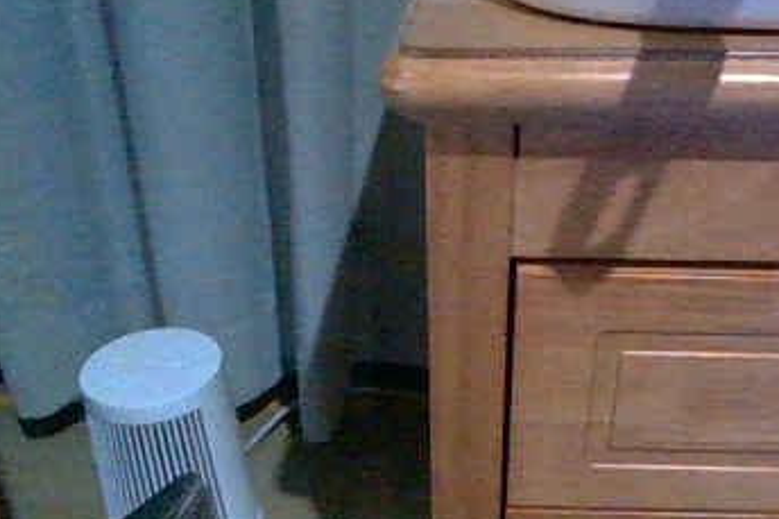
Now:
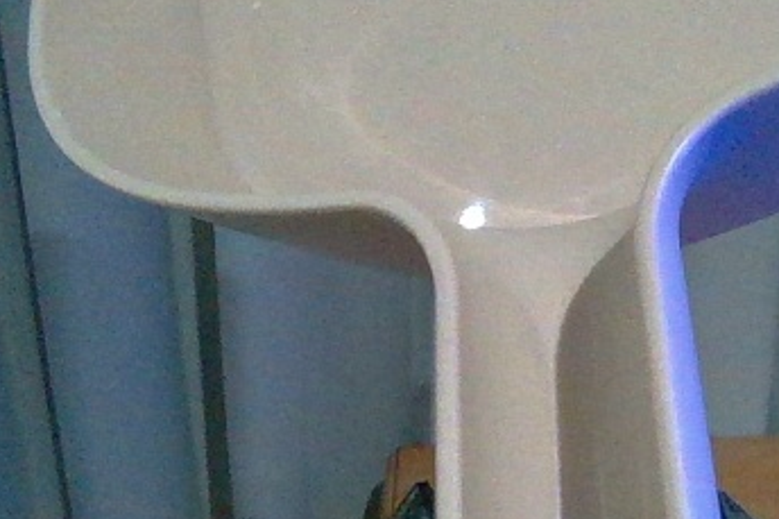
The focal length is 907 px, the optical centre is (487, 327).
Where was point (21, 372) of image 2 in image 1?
out of view
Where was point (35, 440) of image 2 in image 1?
[73, 3]
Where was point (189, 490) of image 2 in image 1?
[228, 63]
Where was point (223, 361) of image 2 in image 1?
out of view
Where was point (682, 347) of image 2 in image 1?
moved
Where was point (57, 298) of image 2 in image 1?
out of view
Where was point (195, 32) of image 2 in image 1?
out of view
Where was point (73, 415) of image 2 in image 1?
out of view
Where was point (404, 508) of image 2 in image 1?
on the gripper
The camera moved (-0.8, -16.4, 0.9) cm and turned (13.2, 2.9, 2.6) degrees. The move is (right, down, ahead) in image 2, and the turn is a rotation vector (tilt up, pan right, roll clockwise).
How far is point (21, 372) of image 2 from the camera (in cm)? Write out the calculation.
In image 1: out of view, so can't triangulate
Depth ≈ 70.1 cm
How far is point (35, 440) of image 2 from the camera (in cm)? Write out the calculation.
In image 1: (73, 3)
Lens distortion: small
Corrected for the turn = (73, 3) rotated by (-13.2, -2.9, -2.6) degrees = (30, 239)
Shift in y = 239 - 440 = -201 px
Pixels from centre = 239 - 327 = -88 px
Depth = (focal length · move down - pixels from centre · move ahead) / shift = (907 · (-16.4) - (-88) · 0.9) / (-201) = (-14874.8 - (-79.2)) / (-201) = -14795.6 / (-201) = 73.6 cm
